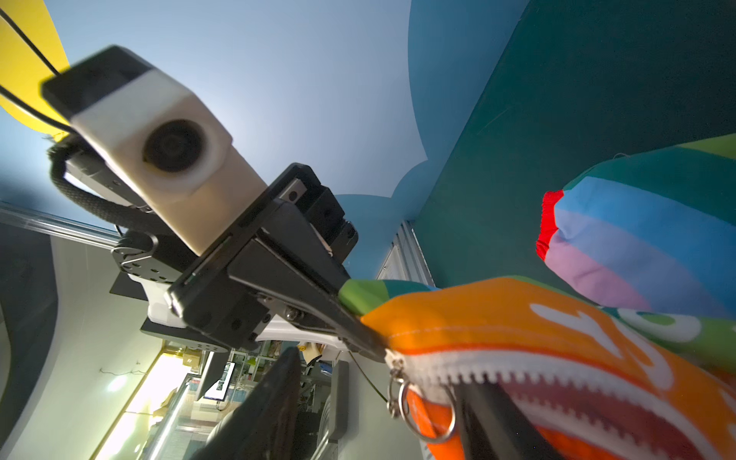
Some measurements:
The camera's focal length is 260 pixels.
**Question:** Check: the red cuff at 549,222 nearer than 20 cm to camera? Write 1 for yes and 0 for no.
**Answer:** 0

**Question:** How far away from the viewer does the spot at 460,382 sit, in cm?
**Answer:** Approximately 7.9 cm.

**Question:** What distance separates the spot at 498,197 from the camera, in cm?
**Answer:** Approximately 39.3 cm.

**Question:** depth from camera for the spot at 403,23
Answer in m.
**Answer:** Approximately 0.517 m.

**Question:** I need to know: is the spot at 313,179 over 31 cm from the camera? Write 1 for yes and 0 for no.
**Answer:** 0

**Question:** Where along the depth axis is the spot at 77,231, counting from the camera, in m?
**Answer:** Approximately 0.633 m.

